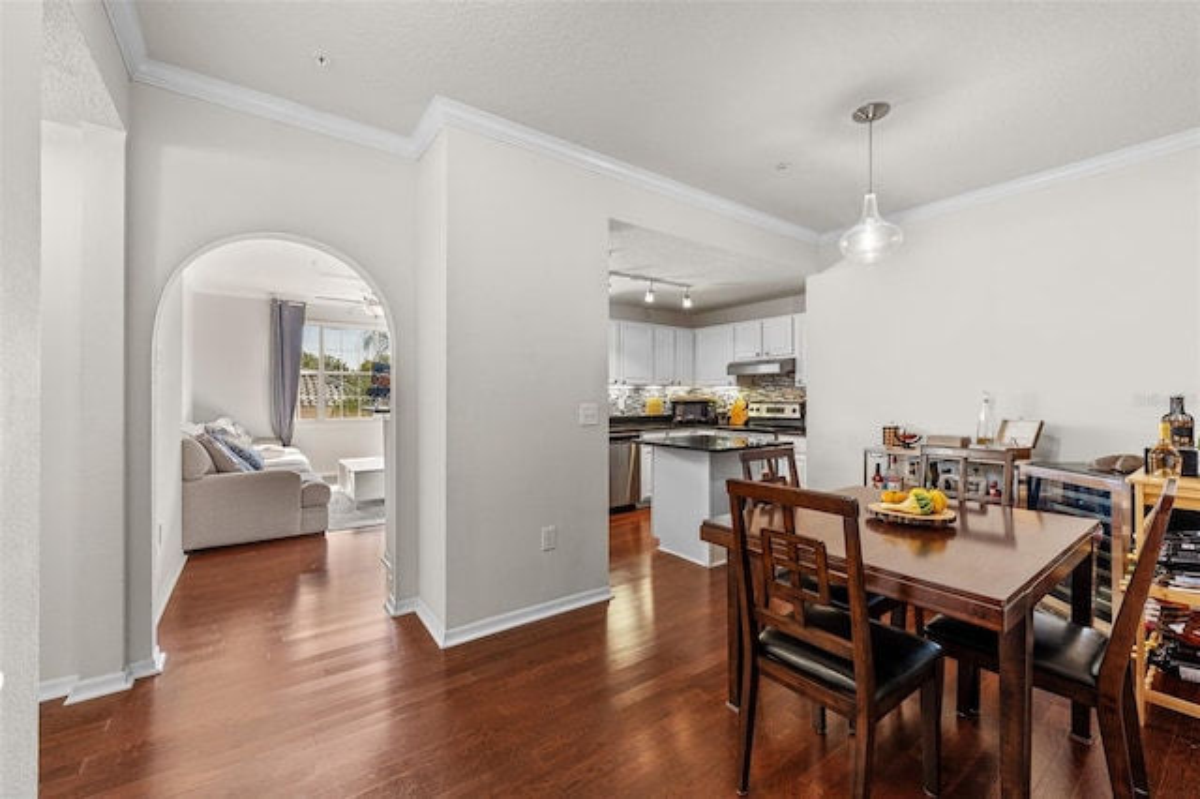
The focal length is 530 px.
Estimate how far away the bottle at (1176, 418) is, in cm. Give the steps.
Edge pixels: (1170, 396), (1192, 447)
True span ≈ 23.5 cm
Span in pixels = sqrt((1192 - 1170)^2 + (447 - 396)^2) = 56 px
Depth = focal length * true span / span in pixels = 530 * 23.5 / 56 = 222.4 cm
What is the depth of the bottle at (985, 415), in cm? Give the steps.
Edge pixels: (985, 392), (983, 444)
True span ≈ 35.4 cm
Span in pixels = sqrt((985 - 983)^2 + (444 - 392)^2) = 52 px
Depth = focal length * true span / span in pixels = 530 * 35.4 / 52 = 360.8 cm
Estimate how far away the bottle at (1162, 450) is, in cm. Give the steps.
Edge pixels: (1163, 422), (1163, 477)
True span ≈ 22.7 cm
Span in pixels = 477 - 422 = 55 px
Depth = focal length * true span / span in pixels = 530 * 22.7 / 55 = 218.7 cm
